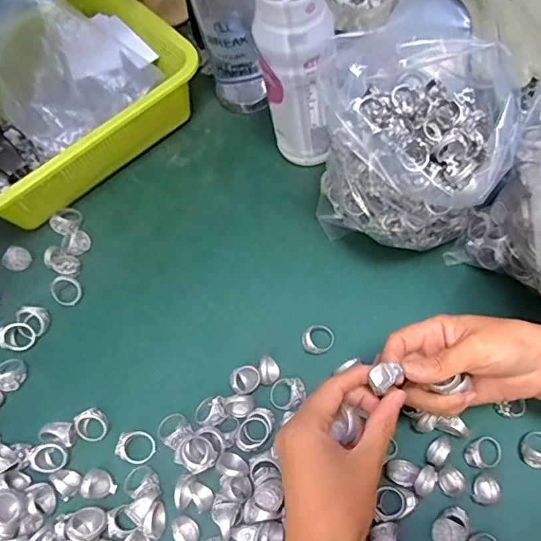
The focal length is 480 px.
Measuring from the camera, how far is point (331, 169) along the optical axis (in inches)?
17.58

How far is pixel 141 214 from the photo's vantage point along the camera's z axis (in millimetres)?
535

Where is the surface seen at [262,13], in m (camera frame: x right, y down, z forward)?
(-0.001, -0.194, 0.420)

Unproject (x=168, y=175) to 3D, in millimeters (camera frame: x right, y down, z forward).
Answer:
(-102, -94, 557)

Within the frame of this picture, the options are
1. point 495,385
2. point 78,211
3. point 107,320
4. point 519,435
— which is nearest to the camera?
point 495,385

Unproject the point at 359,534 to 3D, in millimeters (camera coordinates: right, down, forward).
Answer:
(48, 144, 240)

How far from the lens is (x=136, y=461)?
15.69 inches

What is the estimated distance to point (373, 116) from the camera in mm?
377

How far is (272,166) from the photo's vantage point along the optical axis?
0.546 meters

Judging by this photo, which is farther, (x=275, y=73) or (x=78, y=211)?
(x=78, y=211)

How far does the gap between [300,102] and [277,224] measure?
11.4 centimetres

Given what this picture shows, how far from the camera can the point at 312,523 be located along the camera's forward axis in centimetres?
24.2

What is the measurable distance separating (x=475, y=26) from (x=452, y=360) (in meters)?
0.407

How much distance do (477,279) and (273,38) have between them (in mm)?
268

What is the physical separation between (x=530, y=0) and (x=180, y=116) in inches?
15.63

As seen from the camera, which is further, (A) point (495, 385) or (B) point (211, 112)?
(B) point (211, 112)

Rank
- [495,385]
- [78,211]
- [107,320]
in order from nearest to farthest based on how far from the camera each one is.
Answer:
[495,385], [107,320], [78,211]

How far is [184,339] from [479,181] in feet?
0.931

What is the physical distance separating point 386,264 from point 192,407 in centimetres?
22.4

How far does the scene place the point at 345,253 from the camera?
47.7 cm

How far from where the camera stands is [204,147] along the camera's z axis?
56.8 centimetres

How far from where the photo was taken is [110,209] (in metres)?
0.545

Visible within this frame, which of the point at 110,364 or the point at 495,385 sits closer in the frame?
the point at 495,385
